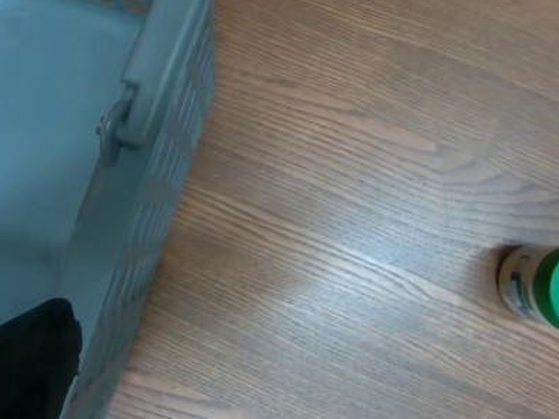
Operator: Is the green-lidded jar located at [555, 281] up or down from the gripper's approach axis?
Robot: down
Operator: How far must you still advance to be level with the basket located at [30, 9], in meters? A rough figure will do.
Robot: 0.37m
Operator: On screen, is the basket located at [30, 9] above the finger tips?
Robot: yes
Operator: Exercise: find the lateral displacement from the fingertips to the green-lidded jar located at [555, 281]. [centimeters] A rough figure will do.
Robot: 16cm right
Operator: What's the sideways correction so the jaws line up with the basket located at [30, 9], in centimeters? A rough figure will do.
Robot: 25cm left
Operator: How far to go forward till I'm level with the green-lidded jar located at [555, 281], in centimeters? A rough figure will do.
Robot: 16cm
